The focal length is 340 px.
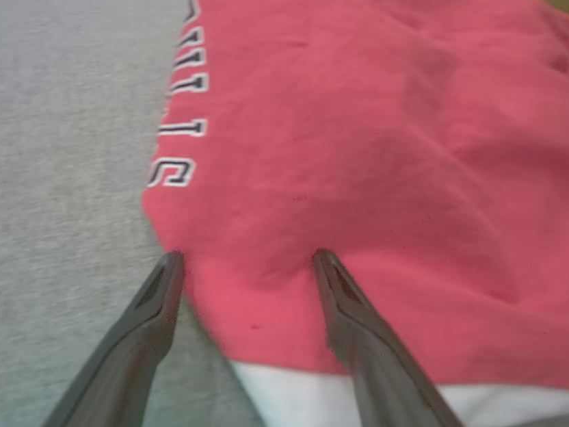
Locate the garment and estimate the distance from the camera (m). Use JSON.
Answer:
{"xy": [392, 178], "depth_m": 0.099}

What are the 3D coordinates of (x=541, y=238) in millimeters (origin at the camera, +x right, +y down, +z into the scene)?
(89, 9, 123)

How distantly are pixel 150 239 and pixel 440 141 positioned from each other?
0.337 feet

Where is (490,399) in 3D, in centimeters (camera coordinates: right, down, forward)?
(5.7, 5.1, 9.3)

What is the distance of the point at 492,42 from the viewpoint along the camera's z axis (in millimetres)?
158

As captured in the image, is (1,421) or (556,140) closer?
(1,421)

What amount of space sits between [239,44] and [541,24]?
0.156m

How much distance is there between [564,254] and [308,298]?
0.093m

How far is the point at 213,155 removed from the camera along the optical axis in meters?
0.098

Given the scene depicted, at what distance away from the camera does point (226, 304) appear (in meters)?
0.098

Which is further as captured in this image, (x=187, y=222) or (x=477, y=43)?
(x=477, y=43)

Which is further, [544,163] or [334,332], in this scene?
[544,163]

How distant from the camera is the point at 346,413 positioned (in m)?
0.088

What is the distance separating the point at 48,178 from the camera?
0.386ft

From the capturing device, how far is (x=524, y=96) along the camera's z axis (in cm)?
13.3

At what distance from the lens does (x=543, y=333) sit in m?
0.097

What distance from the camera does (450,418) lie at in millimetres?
58

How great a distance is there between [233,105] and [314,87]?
23 millimetres
